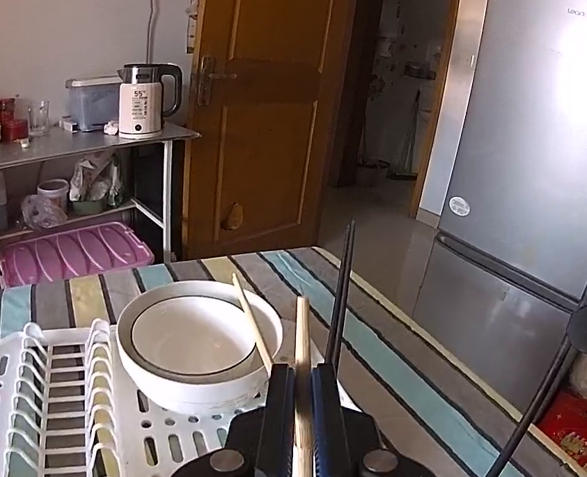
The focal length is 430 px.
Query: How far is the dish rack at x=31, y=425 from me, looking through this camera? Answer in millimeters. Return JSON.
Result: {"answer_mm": 312}
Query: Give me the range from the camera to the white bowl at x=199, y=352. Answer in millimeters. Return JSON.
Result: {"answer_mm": 400}
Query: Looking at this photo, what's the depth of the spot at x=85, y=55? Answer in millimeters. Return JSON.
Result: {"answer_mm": 1409}
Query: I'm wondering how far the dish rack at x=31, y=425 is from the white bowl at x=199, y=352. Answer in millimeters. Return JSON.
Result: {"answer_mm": 183}
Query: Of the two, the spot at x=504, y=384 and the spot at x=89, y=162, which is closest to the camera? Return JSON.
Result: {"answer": "spot at x=504, y=384"}
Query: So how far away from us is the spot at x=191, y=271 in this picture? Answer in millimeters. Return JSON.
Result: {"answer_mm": 619}
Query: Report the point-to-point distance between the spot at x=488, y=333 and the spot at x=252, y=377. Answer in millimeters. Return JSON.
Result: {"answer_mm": 902}
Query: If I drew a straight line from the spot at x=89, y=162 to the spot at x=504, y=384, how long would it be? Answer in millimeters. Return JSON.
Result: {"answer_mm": 1505}
